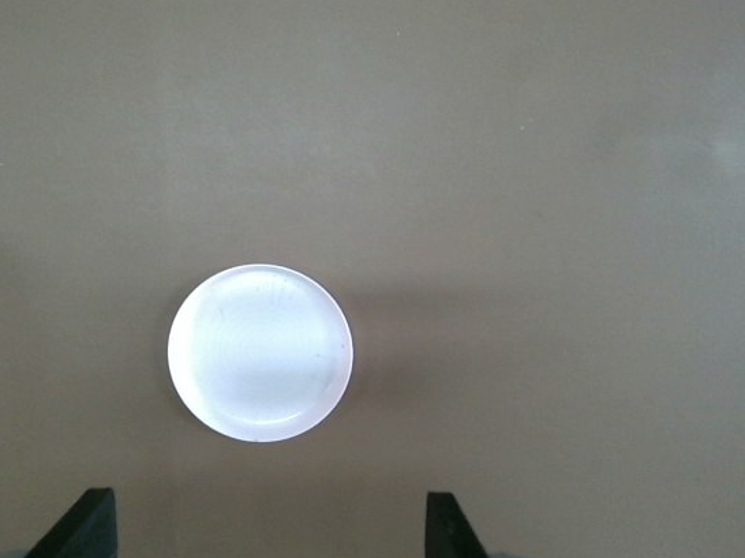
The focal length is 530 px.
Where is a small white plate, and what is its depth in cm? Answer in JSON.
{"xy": [261, 349], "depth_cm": 54.3}
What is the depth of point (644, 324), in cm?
55.1
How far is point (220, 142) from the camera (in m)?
0.505
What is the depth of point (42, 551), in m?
0.116
